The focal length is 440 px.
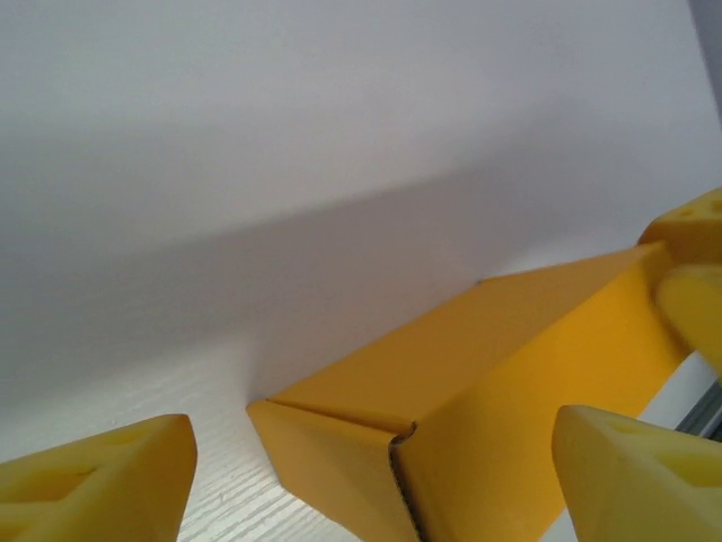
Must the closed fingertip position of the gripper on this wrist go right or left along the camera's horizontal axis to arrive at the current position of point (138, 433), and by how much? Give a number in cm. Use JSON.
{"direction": "left", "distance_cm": 4.3}

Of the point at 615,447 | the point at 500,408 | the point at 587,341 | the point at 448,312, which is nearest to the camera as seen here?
the point at 615,447

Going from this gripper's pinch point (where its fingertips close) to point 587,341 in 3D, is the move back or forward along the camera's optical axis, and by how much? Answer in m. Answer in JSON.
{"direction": "forward", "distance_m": 0.047}

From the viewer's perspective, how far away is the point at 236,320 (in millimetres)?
179

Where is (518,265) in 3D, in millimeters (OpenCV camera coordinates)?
(101, -3, 279)

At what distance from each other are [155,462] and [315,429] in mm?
54

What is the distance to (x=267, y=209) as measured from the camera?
193 mm

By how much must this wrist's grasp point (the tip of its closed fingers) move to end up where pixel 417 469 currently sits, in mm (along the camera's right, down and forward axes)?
(12, 10, 6)

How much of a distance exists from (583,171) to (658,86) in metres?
0.183

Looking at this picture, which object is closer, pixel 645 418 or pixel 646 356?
pixel 646 356

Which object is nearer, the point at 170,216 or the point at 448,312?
the point at 170,216

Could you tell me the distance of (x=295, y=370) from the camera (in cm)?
19.1

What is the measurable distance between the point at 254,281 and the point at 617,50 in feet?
1.301

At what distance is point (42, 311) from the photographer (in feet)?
0.476

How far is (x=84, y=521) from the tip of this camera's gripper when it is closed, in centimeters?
5.1

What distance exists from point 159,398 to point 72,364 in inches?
1.22

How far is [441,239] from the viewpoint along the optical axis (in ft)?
0.807

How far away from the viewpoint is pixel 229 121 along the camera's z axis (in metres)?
0.188

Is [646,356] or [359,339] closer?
[646,356]

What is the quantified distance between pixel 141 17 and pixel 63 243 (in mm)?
95

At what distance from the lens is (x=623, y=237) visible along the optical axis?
0.355 m

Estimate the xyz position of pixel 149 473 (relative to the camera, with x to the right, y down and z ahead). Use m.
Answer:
(-0.037, 0.036, 0.078)

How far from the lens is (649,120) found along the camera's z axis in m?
0.406

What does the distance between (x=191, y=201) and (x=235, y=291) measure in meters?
0.040

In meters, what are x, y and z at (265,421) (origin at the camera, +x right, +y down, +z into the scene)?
(-0.034, 0.055, 0.162)

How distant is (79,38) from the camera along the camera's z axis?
0.161 metres

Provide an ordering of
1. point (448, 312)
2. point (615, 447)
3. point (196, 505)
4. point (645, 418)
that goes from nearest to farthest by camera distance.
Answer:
point (615, 447) < point (196, 505) < point (448, 312) < point (645, 418)
